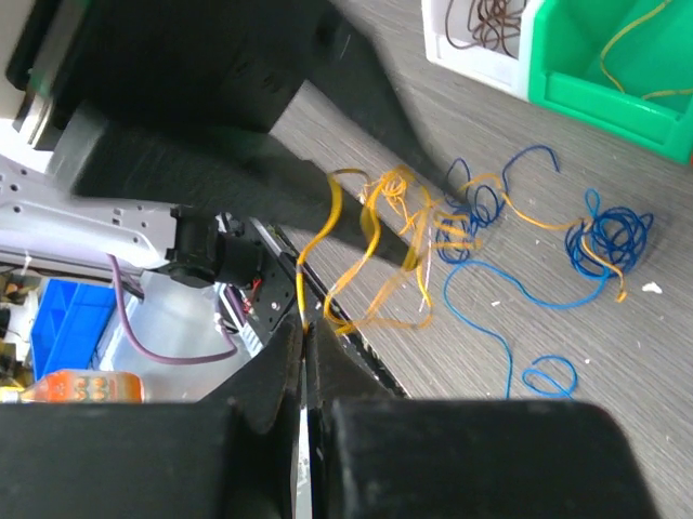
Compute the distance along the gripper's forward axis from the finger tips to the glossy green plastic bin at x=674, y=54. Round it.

I'd say 9 in.

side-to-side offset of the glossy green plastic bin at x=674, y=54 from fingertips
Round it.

Estimate: 10 in right.

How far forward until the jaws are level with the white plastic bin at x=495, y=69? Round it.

11 in along the approach axis.

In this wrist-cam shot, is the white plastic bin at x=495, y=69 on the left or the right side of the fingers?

It's right for the white plastic bin at x=495, y=69.

